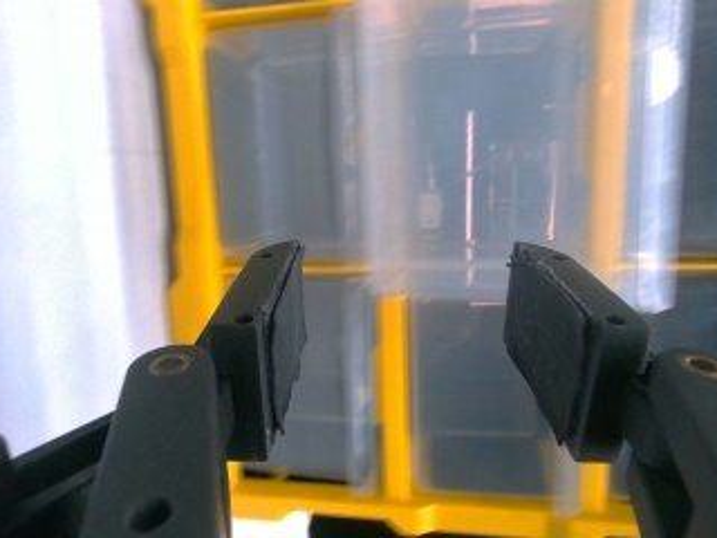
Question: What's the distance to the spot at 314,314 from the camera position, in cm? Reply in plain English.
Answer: About 24.8 cm.

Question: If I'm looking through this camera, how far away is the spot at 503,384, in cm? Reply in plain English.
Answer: Estimated at 23.7 cm.

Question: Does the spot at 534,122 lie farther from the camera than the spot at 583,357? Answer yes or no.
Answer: Yes

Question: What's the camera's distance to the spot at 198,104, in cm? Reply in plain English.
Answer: 23.3 cm, roughly.

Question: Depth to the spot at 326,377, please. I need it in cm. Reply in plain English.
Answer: 25.3 cm or so.

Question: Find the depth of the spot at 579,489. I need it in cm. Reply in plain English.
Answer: It's 23.1 cm away.

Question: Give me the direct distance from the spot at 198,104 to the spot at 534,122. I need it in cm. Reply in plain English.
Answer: It's about 15.6 cm.

